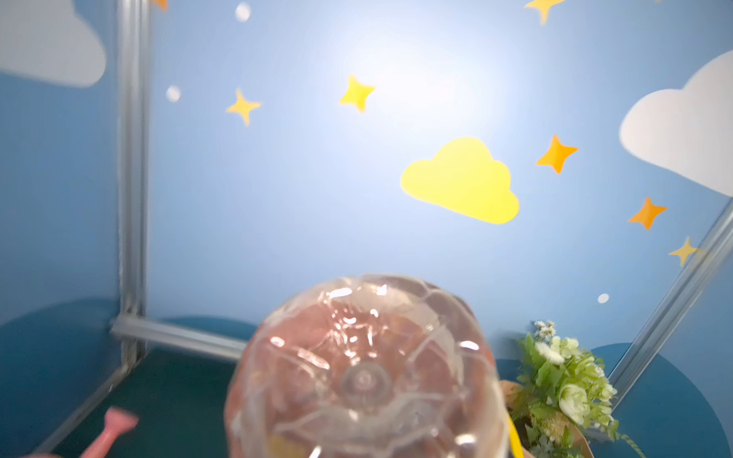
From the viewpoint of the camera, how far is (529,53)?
48.6cm

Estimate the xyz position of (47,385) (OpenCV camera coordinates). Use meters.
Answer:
(-0.510, 0.233, 0.426)

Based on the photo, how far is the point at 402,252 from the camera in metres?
0.575

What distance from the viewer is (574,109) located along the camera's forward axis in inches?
20.07

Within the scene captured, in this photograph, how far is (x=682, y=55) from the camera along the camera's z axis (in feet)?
1.617

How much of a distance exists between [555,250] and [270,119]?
0.613 m

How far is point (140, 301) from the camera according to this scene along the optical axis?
0.574 m

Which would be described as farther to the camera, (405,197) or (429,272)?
(429,272)

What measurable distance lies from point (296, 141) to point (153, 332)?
0.462m

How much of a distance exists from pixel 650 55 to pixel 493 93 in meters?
0.264

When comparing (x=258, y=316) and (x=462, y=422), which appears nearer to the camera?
(x=462, y=422)

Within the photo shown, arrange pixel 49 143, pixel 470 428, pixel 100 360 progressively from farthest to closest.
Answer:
pixel 100 360 > pixel 49 143 > pixel 470 428

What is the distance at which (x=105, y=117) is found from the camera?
1.474ft

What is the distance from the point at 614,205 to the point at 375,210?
1.578 ft

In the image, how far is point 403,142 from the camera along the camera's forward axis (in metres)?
0.516

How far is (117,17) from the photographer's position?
1.421ft

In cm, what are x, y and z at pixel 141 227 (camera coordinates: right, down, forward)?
(-43.1, 0.0, 53.6)

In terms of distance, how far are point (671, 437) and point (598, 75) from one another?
71.7cm

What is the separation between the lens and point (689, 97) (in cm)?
50.9

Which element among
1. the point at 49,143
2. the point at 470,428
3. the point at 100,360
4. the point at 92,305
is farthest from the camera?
the point at 100,360

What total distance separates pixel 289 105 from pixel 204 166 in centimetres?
18.6

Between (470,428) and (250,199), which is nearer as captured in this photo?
(470,428)

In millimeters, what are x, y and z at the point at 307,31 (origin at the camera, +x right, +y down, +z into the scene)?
(-93, -288, 468)
